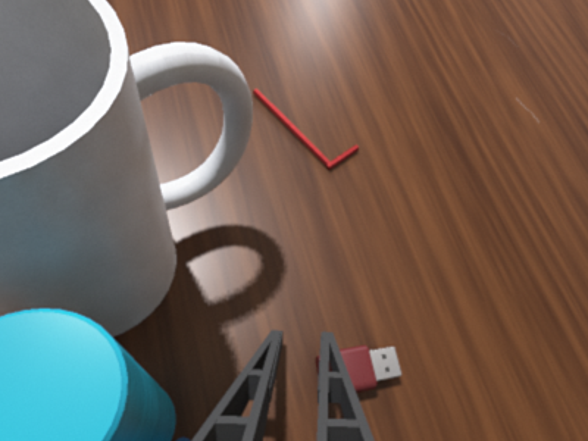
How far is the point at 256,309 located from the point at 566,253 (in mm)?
170

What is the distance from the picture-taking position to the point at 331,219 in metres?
0.203

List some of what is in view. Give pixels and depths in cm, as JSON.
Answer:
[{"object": "mug", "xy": [2, 90], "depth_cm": 13.5}, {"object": "cylinder", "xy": [34, 413], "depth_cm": 7.3}, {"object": "plug", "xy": [368, 366], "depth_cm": 16.2}, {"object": "hex key", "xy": [302, 137], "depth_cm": 22.1}]

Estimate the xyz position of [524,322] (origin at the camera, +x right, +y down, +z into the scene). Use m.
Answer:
(0.112, 0.050, 0.191)

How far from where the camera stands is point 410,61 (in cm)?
27.0

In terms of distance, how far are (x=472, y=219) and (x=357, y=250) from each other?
69mm

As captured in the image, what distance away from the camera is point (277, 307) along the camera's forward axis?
7.02 inches

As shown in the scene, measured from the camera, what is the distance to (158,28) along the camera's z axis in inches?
9.70

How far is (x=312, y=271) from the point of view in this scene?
0.189 meters

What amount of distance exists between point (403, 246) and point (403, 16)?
17.7 centimetres

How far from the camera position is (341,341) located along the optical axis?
0.573 ft

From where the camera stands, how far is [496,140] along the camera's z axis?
24.8 cm

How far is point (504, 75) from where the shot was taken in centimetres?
27.9

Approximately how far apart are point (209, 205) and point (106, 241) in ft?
0.285

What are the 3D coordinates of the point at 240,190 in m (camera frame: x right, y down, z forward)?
(-0.025, -0.014, 0.204)
